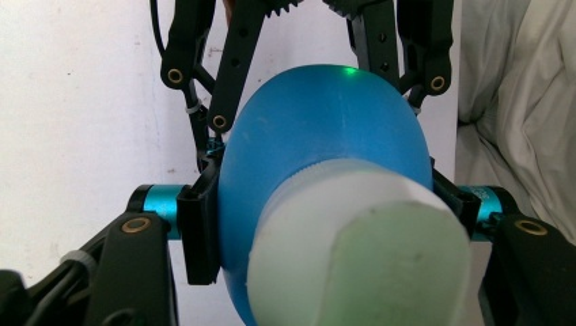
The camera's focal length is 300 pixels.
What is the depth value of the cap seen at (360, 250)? Roughly 5.0 cm.
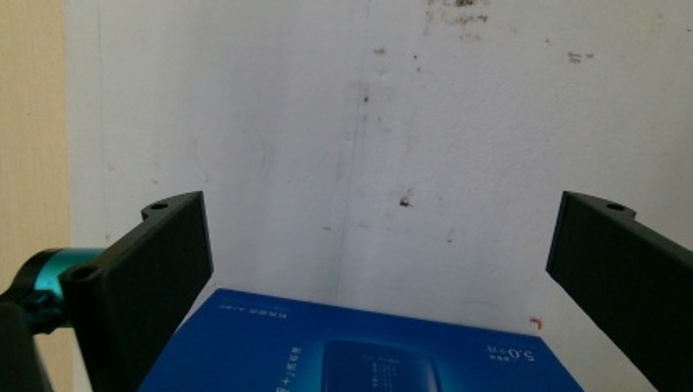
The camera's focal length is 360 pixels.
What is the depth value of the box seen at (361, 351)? Roughly 21.5 cm.
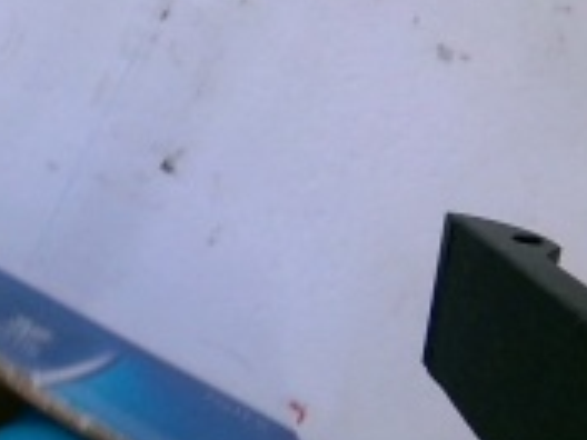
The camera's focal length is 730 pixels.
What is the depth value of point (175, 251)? Roughly 35.5 cm.
